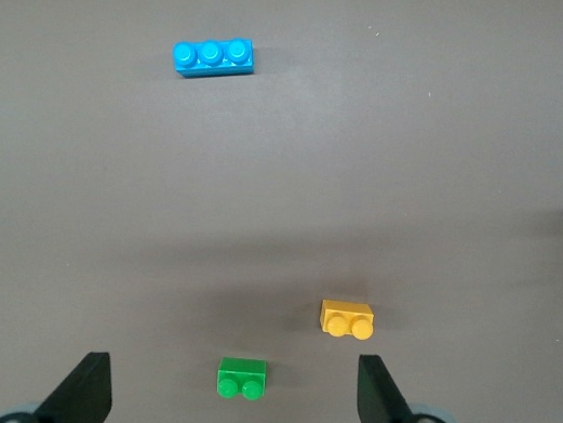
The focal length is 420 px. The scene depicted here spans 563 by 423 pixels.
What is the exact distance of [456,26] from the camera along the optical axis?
526 millimetres

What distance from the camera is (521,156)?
553mm

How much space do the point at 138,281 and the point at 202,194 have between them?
151 mm

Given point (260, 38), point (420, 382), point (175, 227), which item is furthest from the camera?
point (420, 382)

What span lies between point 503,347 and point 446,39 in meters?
0.420

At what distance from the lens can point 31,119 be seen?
20.89 inches

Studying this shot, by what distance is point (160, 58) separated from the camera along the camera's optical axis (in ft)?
1.716

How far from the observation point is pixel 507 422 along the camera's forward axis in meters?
0.609

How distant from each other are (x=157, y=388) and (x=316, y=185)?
1.198ft

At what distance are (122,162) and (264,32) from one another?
248mm

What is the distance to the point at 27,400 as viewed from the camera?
59.0 cm

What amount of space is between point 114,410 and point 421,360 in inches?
17.49

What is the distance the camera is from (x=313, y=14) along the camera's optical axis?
520mm

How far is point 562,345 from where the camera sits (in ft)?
1.944

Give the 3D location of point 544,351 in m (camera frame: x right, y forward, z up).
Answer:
(0.362, 0.593, -0.192)

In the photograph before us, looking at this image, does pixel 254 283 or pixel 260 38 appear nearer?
pixel 260 38

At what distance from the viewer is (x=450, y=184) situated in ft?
1.824

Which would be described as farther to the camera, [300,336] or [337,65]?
[300,336]

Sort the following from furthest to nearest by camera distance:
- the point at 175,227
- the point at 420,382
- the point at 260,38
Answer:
the point at 420,382 > the point at 175,227 > the point at 260,38

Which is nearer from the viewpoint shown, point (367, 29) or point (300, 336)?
point (367, 29)

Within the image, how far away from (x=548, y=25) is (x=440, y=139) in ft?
0.619

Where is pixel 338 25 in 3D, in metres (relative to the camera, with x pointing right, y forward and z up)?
(0.071, 0.523, 0.233)

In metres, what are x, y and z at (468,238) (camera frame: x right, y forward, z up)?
(0.248, 0.567, -0.036)
